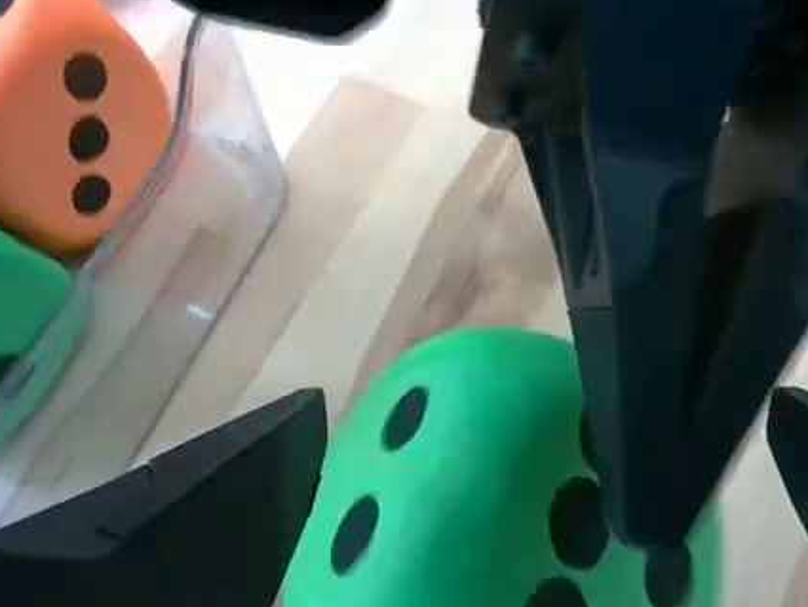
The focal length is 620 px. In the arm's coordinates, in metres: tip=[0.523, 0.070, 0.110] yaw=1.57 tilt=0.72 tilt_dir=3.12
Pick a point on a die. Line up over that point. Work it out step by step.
Die: pixel (23, 88)
Where the gripper would land: (552, 410)
Gap right in the image ≈ -0.158 m
Gap up in the image ≈ 0.111 m
Image right, in the arm's axes = (cos(yaw), sin(yaw)) = (cos(1.57), sin(1.57)) = (0.001, 1.000)
Image up, in the arm's axes = (-sin(yaw), cos(yaw)) = (-1.000, 0.001)
Move = gap right · image right + gap up · image up = -0.158 · (0.001, 1.000) + 0.111 · (-1.000, 0.001) = (-0.111, -0.158) m
New position = tip + move = (0.523, 0.070) + (-0.111, -0.158) = (0.412, -0.088) m
Length of the move = √((-0.111)² + (-0.158)²) = 0.193 m
Already lined up (within 0.02 m)? 0.193 ≥ 0.02, so no
